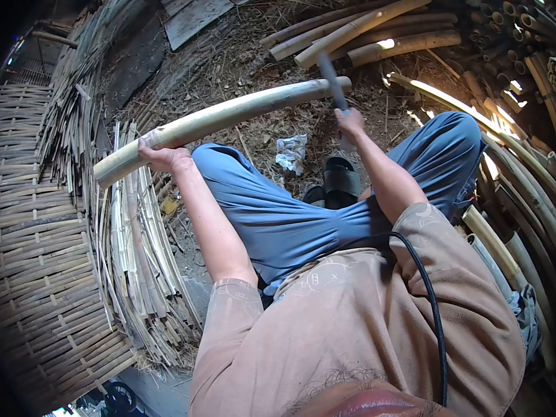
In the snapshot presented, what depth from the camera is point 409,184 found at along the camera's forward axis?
0.340 metres

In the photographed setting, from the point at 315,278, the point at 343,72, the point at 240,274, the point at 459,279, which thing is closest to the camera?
the point at 459,279

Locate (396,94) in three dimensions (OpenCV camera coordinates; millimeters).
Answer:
(469, -470, 678)

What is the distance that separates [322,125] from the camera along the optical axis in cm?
75.5

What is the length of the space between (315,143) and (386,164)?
0.419 m

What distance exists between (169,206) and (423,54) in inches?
59.31

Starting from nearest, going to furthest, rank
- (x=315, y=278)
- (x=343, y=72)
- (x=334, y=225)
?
(x=315, y=278) → (x=334, y=225) → (x=343, y=72)

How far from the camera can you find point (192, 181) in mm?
429

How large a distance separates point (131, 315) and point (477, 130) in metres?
1.700

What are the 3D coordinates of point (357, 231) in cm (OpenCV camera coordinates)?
(17.3, 4.9, 44.3)

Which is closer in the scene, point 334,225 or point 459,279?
point 459,279

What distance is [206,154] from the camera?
47.4 cm

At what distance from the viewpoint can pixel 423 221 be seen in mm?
259

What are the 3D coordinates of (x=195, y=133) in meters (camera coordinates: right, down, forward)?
(-0.193, -0.173, 0.447)

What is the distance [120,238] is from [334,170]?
109.9 centimetres

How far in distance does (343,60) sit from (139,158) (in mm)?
855

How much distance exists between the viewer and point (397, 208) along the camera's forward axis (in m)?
0.341

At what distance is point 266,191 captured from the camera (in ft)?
1.606

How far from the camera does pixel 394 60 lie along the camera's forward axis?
0.682m

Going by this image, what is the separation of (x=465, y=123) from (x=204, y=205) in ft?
2.009

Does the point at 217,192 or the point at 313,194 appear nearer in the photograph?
the point at 217,192

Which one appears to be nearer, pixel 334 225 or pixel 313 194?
pixel 334 225

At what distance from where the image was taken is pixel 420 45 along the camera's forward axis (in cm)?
58.6
